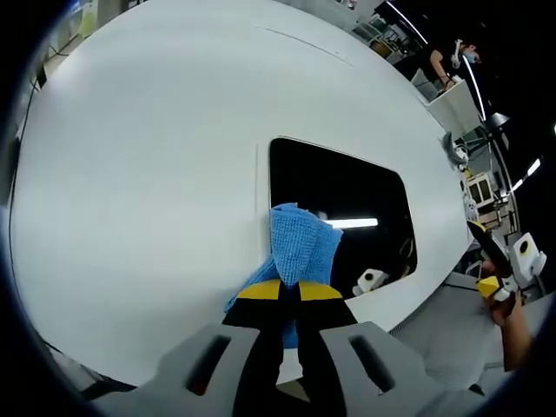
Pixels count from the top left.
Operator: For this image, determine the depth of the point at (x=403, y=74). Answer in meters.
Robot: about 1.016 m
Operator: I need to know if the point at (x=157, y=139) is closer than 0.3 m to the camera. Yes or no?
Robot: yes
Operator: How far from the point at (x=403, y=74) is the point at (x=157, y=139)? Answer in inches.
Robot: about 70.0 in
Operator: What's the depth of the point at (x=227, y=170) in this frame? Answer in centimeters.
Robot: about 15.0 cm
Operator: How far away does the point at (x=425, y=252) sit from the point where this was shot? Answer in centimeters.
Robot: about 25.4 cm
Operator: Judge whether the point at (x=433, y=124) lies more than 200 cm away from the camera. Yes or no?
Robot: no
